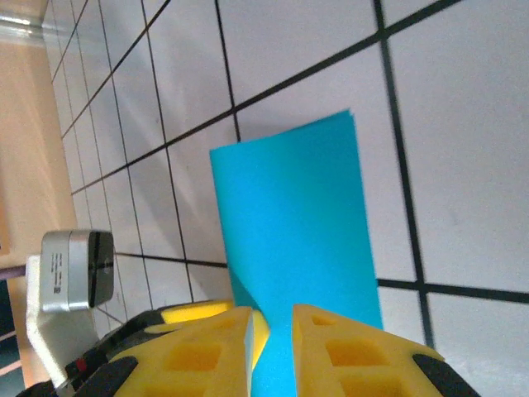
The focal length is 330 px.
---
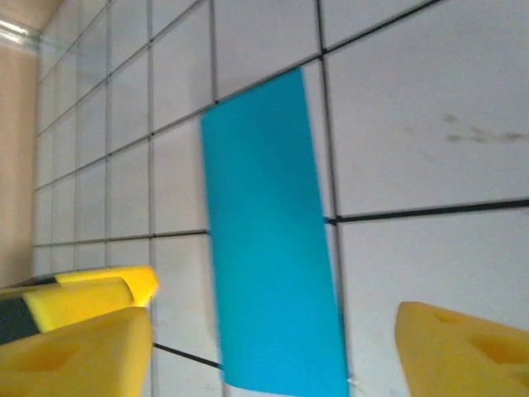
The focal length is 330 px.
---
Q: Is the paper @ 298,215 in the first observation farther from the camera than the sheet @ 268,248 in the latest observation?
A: No
